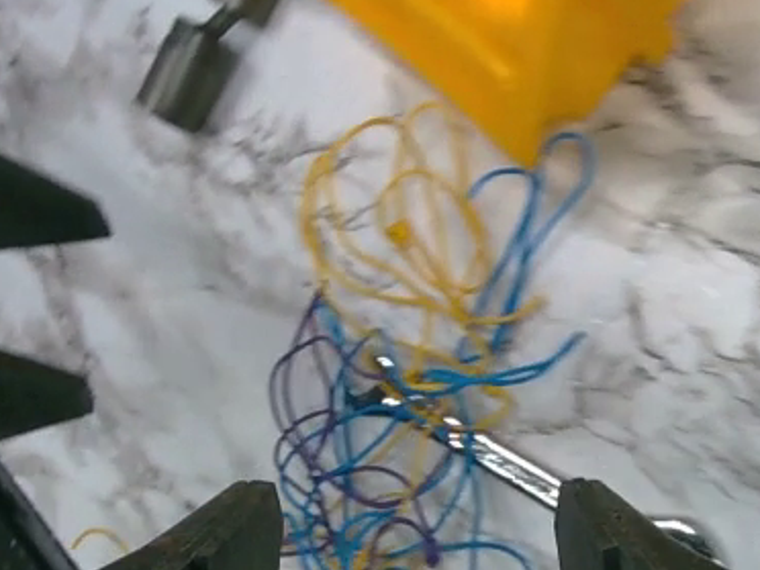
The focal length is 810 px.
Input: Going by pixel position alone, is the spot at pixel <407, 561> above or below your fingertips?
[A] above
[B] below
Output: [B]
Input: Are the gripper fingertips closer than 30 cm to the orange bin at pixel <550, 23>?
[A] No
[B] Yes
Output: [B]
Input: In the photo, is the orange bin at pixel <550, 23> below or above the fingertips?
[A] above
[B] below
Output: [A]
